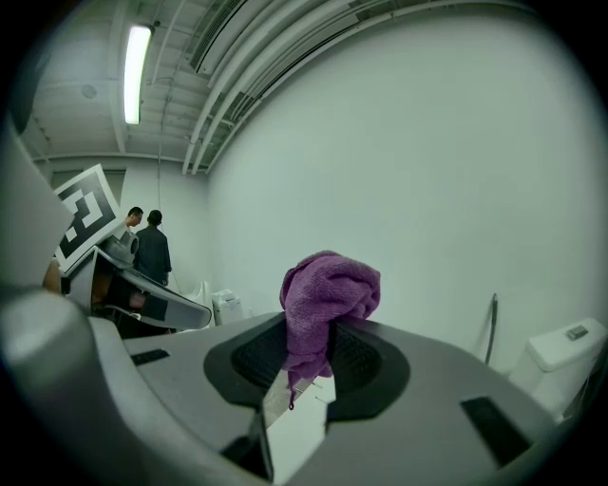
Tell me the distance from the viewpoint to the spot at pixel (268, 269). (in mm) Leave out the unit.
1196

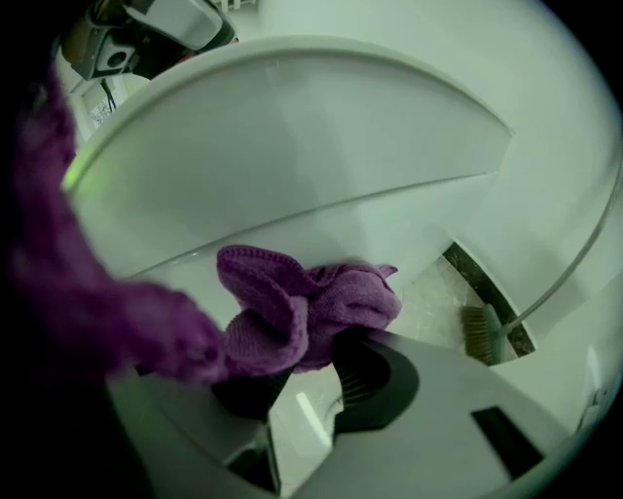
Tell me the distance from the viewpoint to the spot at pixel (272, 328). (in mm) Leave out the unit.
86

